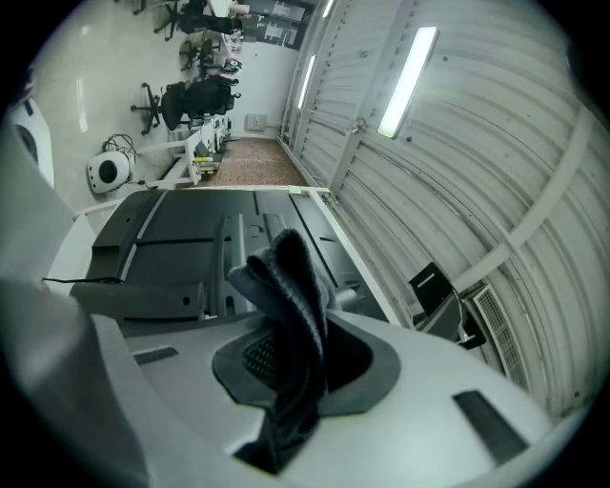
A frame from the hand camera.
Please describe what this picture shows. A fisheye view, turned on its side, shows a dark cloth on a pale device with a dark panel, in a workspace with office chairs, desks, a brick-patterned surface and a corrugated ceiling with bright lights.
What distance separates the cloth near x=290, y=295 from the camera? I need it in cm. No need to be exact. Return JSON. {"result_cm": 7}
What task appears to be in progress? Handling a dark cloth.
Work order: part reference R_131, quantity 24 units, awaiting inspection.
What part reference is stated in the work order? The part reference stated in the work order is R_131.
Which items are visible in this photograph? A dark cloth, a pale device with a dark panel, office chairs, desks, a white and black device with a cable, and ceiling lights are visible.
